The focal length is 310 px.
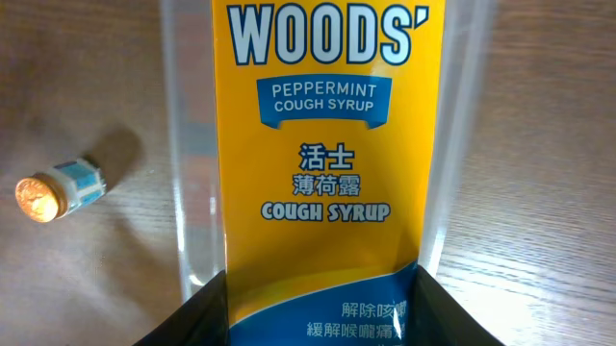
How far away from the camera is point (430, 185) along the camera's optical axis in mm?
244

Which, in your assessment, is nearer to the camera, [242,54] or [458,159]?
[242,54]

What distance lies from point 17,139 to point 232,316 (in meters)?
0.346

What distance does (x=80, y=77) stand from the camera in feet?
0.880

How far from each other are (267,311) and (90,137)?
28.3 centimetres

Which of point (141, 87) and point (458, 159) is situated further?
point (141, 87)

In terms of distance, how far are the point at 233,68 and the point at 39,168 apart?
33.9 cm

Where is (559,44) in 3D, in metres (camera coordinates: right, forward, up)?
(0.163, 0.199, 0.082)

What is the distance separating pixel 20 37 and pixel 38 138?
90 millimetres

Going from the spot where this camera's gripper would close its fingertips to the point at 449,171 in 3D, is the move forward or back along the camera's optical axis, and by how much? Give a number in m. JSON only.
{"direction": "forward", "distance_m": 0.139}

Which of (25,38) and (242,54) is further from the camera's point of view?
(25,38)

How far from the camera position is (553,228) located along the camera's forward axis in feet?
0.762

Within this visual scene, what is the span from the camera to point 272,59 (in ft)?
0.238

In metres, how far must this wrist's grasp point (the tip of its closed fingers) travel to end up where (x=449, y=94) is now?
0.184

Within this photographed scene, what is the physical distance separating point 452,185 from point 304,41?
0.669 feet

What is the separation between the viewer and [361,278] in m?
0.081

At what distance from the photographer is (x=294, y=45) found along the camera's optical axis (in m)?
0.072

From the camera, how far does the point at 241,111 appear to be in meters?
0.076

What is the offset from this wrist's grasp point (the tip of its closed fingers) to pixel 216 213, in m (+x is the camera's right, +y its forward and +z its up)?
(-0.080, 0.187, -0.003)

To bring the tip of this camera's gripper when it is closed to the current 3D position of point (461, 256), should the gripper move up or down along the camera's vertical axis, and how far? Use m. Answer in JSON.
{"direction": "down", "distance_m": 0.034}

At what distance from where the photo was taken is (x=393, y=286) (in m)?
0.081

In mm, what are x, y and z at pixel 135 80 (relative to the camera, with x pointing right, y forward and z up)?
(-142, 260, 77)

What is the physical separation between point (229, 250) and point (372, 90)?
54mm

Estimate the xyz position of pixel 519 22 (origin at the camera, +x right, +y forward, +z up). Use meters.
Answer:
(0.138, 0.199, 0.096)

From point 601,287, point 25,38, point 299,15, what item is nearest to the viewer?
point 299,15

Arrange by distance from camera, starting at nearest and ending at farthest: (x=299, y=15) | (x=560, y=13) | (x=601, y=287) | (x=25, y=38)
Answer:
(x=299, y=15) → (x=560, y=13) → (x=601, y=287) → (x=25, y=38)

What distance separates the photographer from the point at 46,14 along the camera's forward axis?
257 mm
